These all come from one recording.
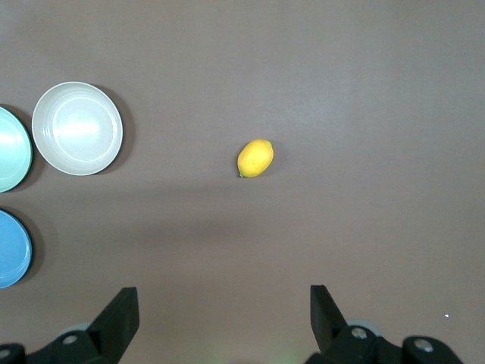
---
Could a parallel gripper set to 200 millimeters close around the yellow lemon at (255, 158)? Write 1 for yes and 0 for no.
1
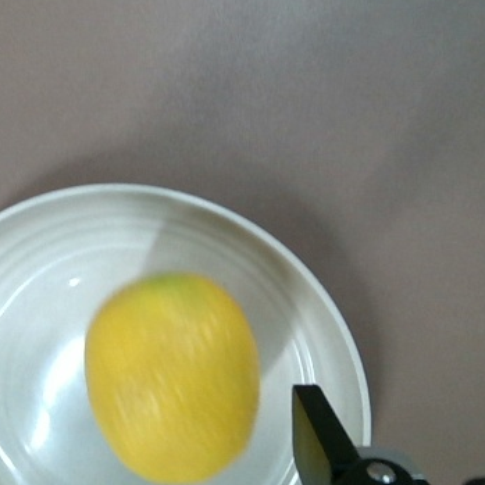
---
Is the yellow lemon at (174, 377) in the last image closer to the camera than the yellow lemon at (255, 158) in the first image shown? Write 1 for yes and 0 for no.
1
